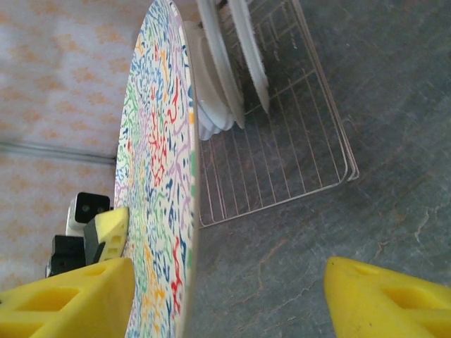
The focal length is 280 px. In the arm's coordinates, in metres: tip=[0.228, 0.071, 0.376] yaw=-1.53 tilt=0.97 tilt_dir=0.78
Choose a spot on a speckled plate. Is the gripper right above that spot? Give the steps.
Speckled plate: at (157, 174)
Where the gripper would land: (431, 235)
Error right in the picture ≈ -0.081 m
Error up in the picture ≈ 0.046 m
Picture right, in the arm's axes = (cos(yaw), sin(yaw)) = (cos(-1.53), sin(-1.53)) = (0.041, -0.999)
Picture up, in the arm's axes = (-sin(yaw), cos(yaw)) = (0.999, 0.041)
Move = error right * picture right + error up * picture up = -0.081 * (0.041, -0.999) + 0.046 * (0.999, 0.041) = (0.043, 0.083) m
Goal = tip + move = (0.228, 0.071) + (0.043, 0.083) = (0.271, 0.154) m
Distance to move = sqrt(0.043^2 + 0.083^2) = 0.093 m
Lined up (within 0.02 m)? 0.093 >= 0.02, so no
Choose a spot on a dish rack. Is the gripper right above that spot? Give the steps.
Dish rack: at (292, 154)
Where the gripper would land: (431, 235)
Error right in the picture ≈ -0.189 m
Error up in the picture ≈ 0.139 m
Picture right, in the arm's axes = (cos(yaw), sin(yaw)) = (cos(-1.53), sin(-1.53)) = (0.041, -0.999)
Picture up, in the arm's axes = (-sin(yaw), cos(yaw)) = (0.999, 0.041)
Move = error right * picture right + error up * picture up = -0.189 * (0.041, -0.999) + 0.139 * (0.999, 0.041) = (0.131, 0.195) m
Goal = tip + move = (0.228, 0.071) + (0.131, 0.195) = (0.359, 0.266) m
Distance to move = sqrt(0.131^2 + 0.195^2) = 0.235 m
Lined up (within 0.02 m)? 0.235 >= 0.02, so no
